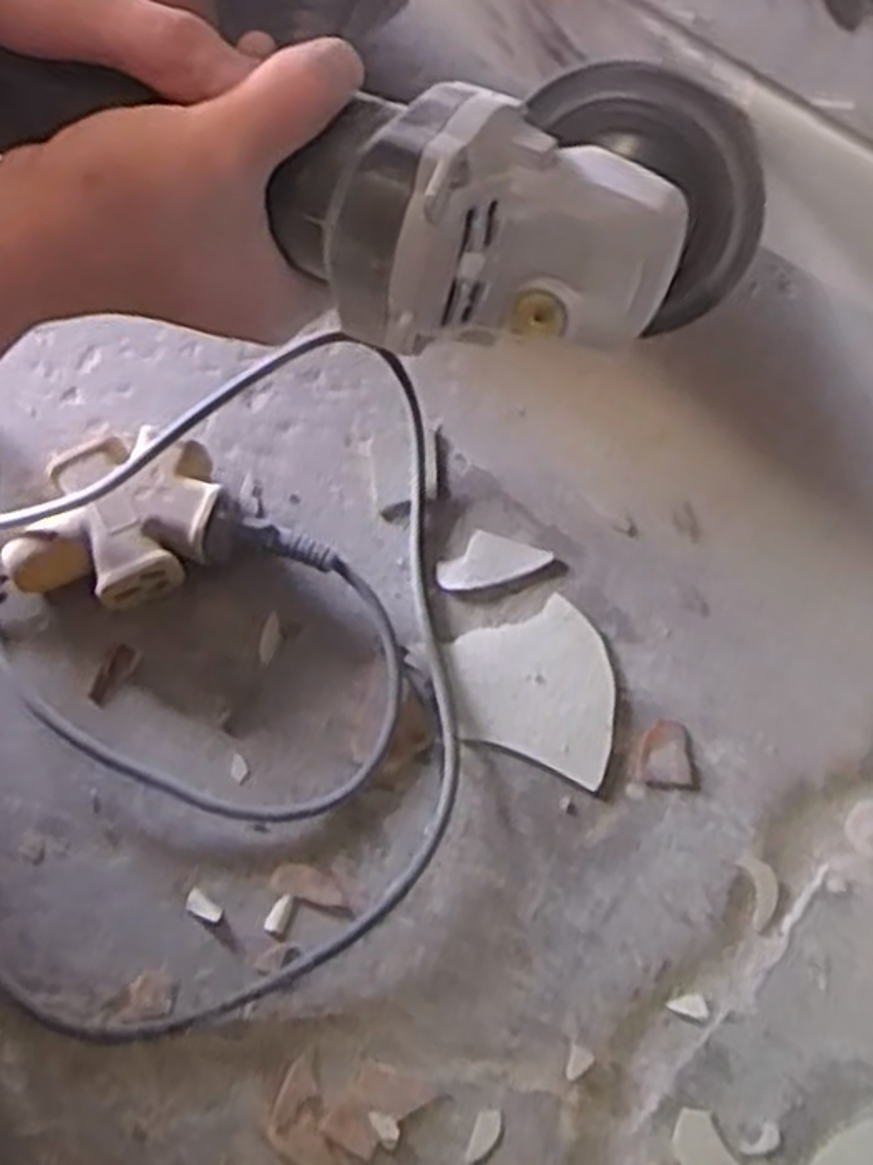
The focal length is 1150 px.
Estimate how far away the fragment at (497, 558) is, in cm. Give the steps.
Edge pixels: (436, 579), (554, 553)
Physical size ~ 6.3 cm
Size in the image = sqrt((554 - 436)**2 + (579 - 553)**2) = 121 px
Depth = focal length * physical size / size in the image = 1150 * 6.3 / 121 = 59.9 cm
